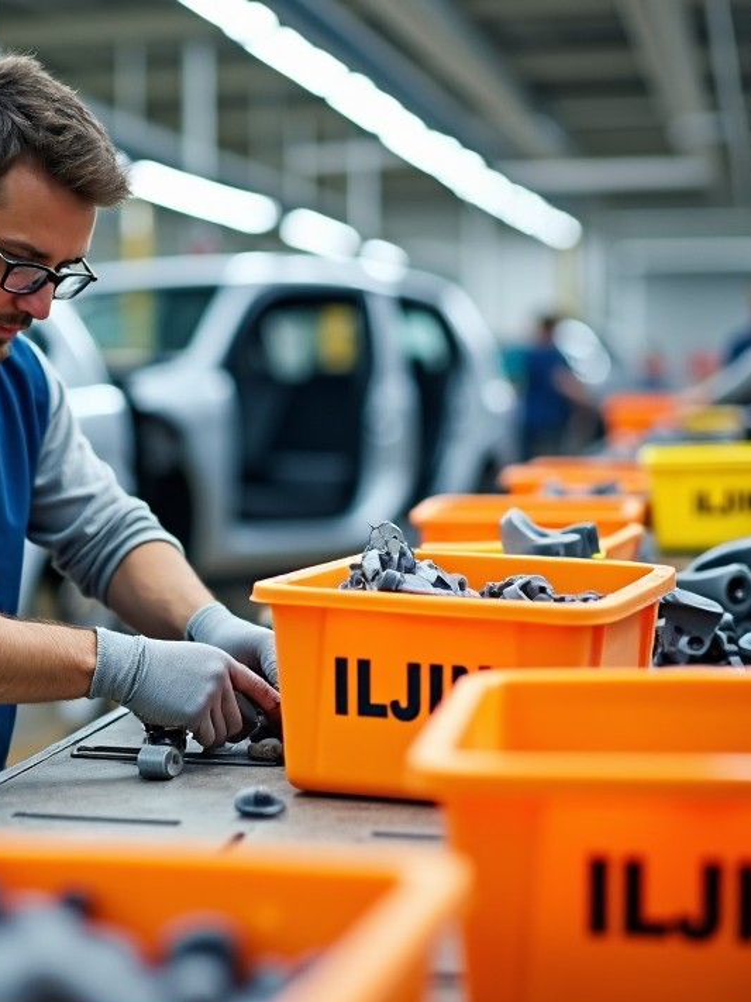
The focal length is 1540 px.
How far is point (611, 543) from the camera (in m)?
2.382
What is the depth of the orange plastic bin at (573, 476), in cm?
379.7
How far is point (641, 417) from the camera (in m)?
6.941
